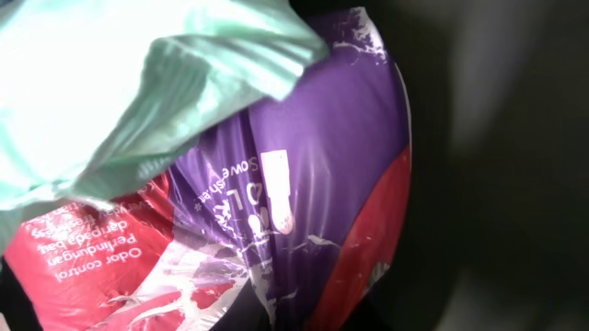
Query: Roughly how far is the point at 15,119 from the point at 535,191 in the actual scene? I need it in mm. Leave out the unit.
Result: 177
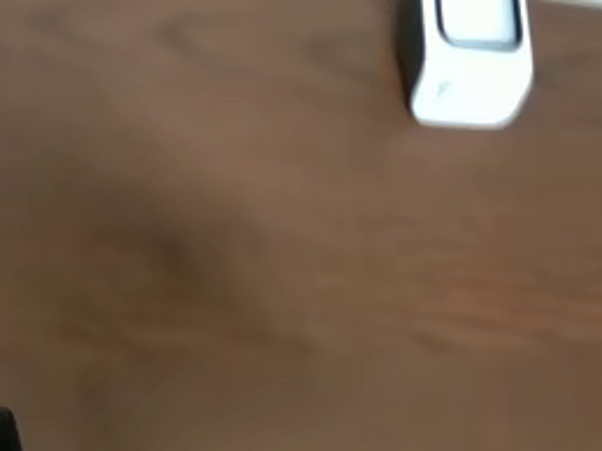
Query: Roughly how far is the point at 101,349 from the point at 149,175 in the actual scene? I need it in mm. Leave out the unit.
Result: 119
